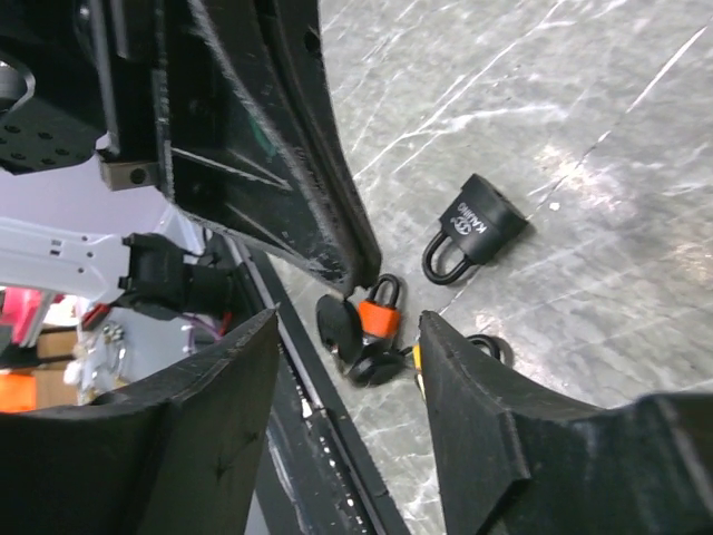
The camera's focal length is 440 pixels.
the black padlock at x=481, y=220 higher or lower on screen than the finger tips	higher
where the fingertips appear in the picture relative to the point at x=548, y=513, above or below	above
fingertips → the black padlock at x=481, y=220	20.5 centimetres
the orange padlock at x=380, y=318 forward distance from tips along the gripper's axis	12.8 centimetres
